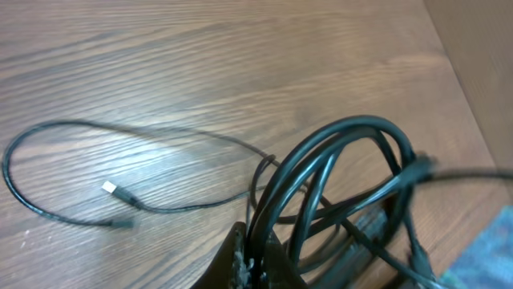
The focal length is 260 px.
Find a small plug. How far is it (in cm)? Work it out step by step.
Pixel: (118, 192)
Edge pixels: (103, 184), (142, 204)
Apparent span = sqrt((142 - 103)**2 + (204 - 184)**2) = 44 px
Real span ~ 4.8 cm
Distance from the camera = focal length * real span / apparent span = 260 * 4.8 / 44 = 28.4 cm
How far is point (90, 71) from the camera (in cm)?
31.1
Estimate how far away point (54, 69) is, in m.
0.295
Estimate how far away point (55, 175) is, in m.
0.275
